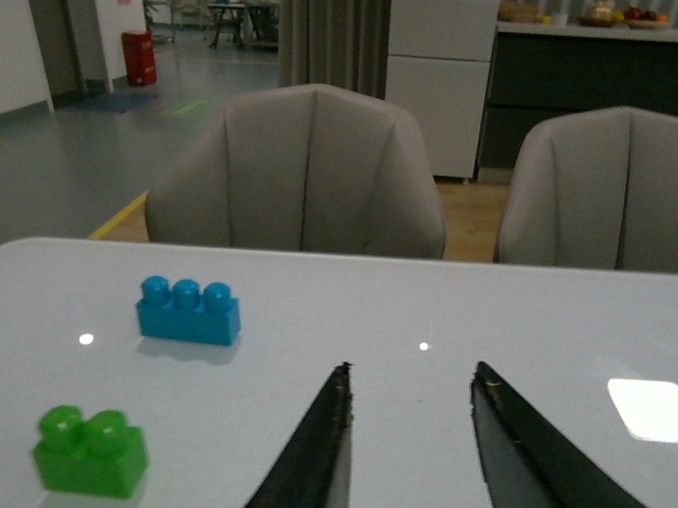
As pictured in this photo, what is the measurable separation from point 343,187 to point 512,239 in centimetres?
28.5

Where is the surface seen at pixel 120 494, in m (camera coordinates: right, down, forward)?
(-0.155, 0.170, 0.363)

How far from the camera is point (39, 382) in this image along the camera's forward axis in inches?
18.63

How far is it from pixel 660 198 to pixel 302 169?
58.8 centimetres

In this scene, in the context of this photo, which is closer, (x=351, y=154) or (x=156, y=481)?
(x=156, y=481)

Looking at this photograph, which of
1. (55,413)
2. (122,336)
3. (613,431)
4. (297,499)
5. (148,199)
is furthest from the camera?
(148,199)

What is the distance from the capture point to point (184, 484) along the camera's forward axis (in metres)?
0.376

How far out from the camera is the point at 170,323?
0.527m

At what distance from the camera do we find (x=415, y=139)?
2.831 ft

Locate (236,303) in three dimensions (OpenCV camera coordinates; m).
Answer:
(-0.106, 0.051, 0.536)

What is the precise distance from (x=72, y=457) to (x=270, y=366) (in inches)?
7.30

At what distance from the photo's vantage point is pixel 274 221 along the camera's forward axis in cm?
89.8

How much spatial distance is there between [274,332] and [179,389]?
0.116 metres

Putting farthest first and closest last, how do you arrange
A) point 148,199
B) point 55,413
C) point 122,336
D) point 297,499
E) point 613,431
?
point 148,199 > point 122,336 > point 613,431 > point 55,413 > point 297,499

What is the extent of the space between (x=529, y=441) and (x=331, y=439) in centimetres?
2.9

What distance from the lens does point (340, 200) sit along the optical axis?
863mm

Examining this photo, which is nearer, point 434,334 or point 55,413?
point 55,413

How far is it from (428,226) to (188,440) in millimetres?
492

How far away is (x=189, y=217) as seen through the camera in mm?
864

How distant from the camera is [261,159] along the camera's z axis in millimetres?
879

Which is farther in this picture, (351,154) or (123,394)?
(351,154)

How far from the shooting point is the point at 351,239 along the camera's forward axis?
872 millimetres

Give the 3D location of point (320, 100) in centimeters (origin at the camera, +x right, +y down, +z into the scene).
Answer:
(-3.1, -25.8, 86.5)
